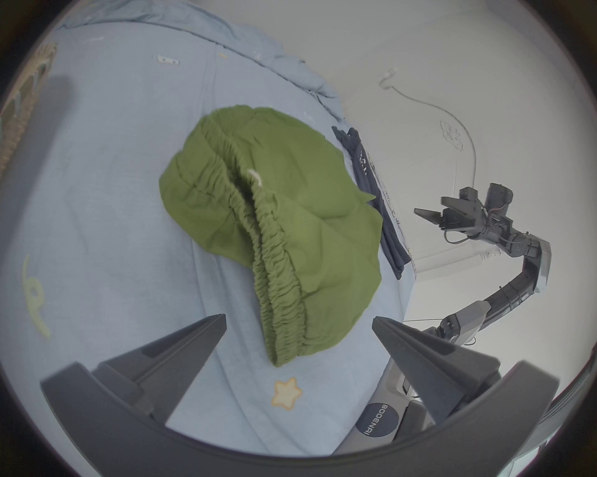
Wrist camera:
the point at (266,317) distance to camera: 117 millimeters
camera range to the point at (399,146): 832 millimeters
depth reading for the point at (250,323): 124 millimeters
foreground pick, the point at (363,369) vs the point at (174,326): The point at (174,326)
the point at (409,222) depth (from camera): 843 millimeters
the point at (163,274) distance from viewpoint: 90 millimeters
